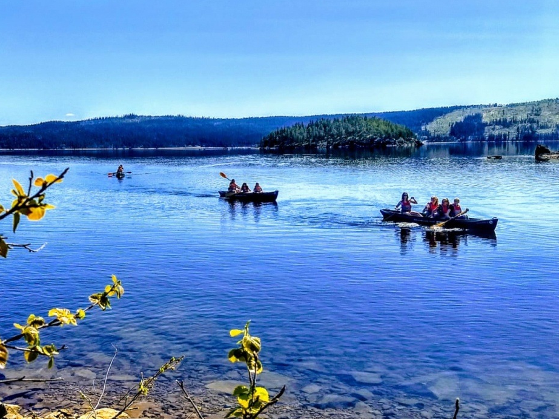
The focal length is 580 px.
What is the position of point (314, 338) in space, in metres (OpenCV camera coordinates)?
(0.90, 3.39, 15.37)

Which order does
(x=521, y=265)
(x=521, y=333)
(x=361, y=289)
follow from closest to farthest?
(x=521, y=333) → (x=361, y=289) → (x=521, y=265)

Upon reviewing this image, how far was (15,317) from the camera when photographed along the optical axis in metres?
16.2

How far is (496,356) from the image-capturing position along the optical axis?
46.8ft

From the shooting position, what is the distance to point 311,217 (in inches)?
1576

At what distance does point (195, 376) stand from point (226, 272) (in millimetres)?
10060

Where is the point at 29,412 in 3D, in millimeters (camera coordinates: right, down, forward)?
(-4676, 3800, 10620)

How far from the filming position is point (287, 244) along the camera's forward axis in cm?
2937

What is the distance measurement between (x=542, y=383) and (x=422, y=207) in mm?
35695

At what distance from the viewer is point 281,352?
14187 millimetres

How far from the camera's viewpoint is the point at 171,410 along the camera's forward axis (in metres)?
11.0

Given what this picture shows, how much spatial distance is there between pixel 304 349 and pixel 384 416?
3.66 m

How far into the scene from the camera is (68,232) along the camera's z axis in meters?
32.9

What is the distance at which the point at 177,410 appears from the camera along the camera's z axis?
36.0ft

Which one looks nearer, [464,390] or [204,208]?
[464,390]

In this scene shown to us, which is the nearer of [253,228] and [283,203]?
[253,228]

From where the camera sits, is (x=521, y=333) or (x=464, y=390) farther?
(x=521, y=333)

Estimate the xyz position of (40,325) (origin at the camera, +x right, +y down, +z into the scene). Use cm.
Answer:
(-165, 80, 393)

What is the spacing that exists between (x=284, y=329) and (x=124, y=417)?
7415 millimetres

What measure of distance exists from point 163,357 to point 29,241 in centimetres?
1741

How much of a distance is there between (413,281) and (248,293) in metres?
6.34

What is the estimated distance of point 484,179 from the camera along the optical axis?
242ft

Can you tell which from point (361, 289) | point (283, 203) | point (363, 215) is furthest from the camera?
point (283, 203)
